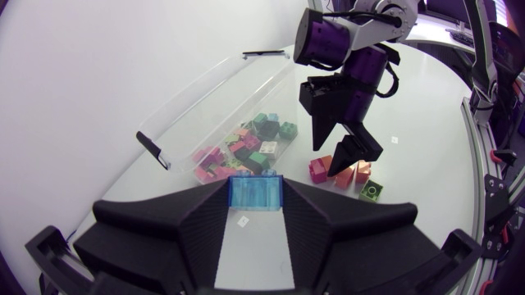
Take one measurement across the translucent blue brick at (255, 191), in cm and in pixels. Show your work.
Real size ≈ 2.1 cm
Opposite edges: (255, 175), (255, 211)
Size in pixels = 211 − 175 = 36 px
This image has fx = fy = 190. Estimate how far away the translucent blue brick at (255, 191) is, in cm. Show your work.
Depth = focal length × real size / size in pixels = 190 × 2.1 / 36 = 11.1 cm
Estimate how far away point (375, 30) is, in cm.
15.7
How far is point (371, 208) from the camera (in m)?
0.047
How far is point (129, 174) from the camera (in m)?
0.497
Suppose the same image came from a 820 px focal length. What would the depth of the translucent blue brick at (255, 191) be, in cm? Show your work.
Depth = focal length × real size / size in pixels = 820 × 2.1 / 36 = 47.8 cm
